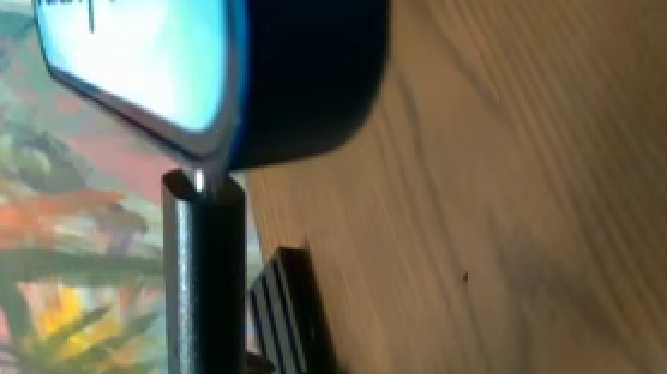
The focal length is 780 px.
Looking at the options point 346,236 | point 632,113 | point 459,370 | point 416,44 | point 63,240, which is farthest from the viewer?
point 63,240

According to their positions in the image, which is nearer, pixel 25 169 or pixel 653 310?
pixel 653 310

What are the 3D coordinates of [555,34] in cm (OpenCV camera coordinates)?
(10.5, -7.5, 40.4)

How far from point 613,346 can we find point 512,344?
0.058 meters

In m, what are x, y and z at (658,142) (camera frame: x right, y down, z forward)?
(0.128, -0.019, 0.344)

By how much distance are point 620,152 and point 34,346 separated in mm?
1112

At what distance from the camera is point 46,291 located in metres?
1.153

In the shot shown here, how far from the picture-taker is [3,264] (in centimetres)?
108.9

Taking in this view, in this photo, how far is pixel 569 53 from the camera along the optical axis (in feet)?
1.293

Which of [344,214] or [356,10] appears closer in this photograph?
[356,10]

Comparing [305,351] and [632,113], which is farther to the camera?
[305,351]

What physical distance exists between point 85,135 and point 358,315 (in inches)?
22.40

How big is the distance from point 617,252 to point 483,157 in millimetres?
101

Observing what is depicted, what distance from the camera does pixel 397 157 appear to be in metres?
0.504

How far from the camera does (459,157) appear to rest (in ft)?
1.485

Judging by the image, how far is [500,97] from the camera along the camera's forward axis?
0.431 meters

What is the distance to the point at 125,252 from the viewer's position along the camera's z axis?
1.128 meters

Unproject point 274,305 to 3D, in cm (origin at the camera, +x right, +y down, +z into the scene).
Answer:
(-4.4, 8.5, 56.8)

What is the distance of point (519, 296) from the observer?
396mm

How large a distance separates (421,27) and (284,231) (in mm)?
204

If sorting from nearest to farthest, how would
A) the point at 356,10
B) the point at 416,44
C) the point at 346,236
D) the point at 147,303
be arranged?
the point at 356,10 < the point at 416,44 < the point at 346,236 < the point at 147,303

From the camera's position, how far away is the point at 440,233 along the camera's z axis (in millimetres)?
456

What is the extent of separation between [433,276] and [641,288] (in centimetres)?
13.3
